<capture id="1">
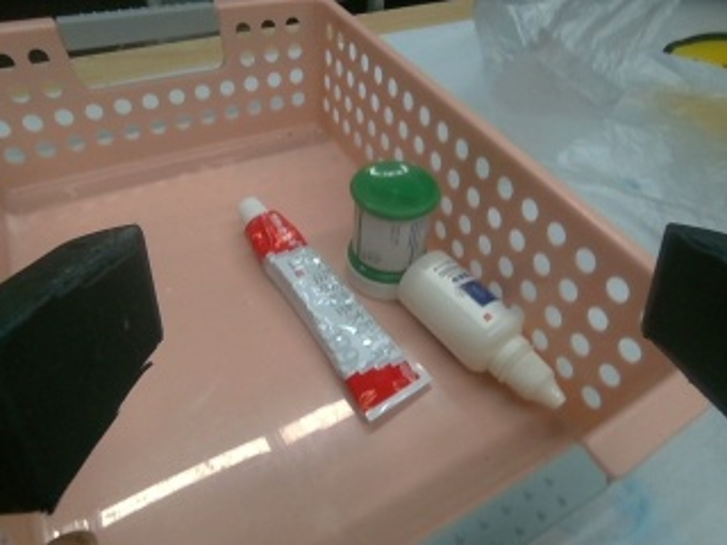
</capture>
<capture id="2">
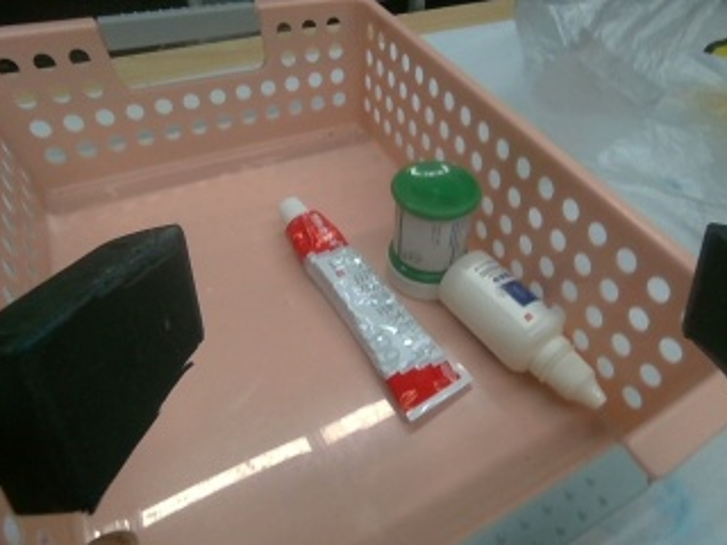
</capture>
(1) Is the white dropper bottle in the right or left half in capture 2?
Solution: right
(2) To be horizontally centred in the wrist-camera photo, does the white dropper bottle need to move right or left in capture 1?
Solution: left
